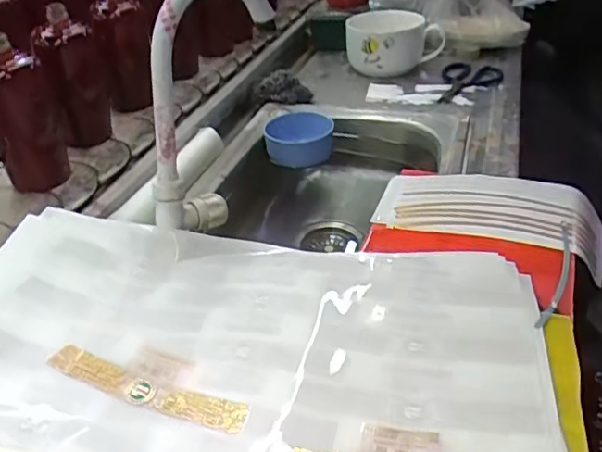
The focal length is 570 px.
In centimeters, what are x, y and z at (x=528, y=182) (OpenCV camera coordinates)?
(28.7, -5.4, 71.7)

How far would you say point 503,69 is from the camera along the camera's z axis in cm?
112.2

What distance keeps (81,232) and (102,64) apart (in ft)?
1.226

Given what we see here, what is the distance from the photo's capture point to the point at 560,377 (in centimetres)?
46.3

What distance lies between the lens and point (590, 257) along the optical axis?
62.0 centimetres

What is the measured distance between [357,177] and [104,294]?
47.2cm

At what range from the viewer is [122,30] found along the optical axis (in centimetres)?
86.3

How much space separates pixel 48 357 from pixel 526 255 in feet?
1.599

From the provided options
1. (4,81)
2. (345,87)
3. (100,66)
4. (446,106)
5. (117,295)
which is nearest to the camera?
(117,295)

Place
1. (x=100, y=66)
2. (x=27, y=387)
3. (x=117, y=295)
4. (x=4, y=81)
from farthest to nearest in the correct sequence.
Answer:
1. (x=100, y=66)
2. (x=4, y=81)
3. (x=117, y=295)
4. (x=27, y=387)

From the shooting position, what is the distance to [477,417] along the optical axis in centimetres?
43.6

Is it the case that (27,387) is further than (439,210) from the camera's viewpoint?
No

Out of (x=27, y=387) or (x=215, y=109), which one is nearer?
(x=27, y=387)

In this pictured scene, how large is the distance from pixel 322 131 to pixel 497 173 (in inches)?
10.91

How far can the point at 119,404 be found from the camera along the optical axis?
0.466 meters

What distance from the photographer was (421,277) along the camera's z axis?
0.574 m

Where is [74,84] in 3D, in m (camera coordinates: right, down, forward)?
(-0.311, -0.194, 0.780)

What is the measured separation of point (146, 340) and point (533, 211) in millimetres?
460

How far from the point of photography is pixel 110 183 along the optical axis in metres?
0.752

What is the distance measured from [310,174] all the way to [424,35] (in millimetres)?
404

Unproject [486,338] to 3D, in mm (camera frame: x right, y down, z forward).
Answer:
(165, 100, 504)

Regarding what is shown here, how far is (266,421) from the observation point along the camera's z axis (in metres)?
0.446
